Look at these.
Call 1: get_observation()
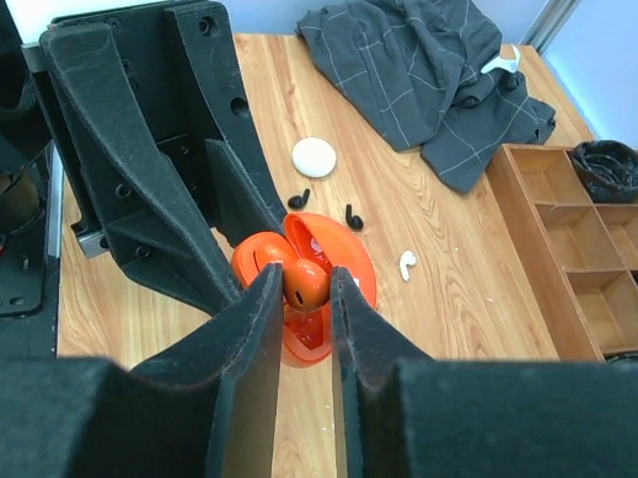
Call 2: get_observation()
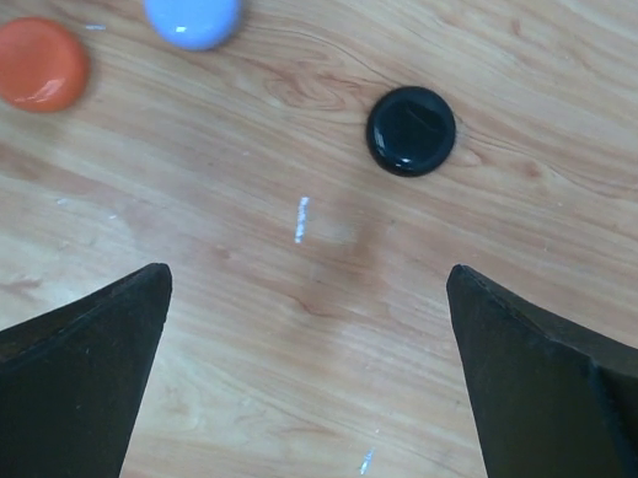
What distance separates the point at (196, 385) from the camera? roughly 27 centimeters
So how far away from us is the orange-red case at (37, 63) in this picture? roughly 24 centimeters
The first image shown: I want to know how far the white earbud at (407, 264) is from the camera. roughly 50 centimeters
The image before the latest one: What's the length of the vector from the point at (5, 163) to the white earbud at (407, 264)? roughly 36 centimeters
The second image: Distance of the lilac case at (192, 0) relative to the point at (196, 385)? roughly 21 centimeters
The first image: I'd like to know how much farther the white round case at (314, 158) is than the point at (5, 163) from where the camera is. roughly 25 centimeters
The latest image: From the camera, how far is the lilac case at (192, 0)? roughly 24 centimeters
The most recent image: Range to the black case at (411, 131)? roughly 25 centimeters
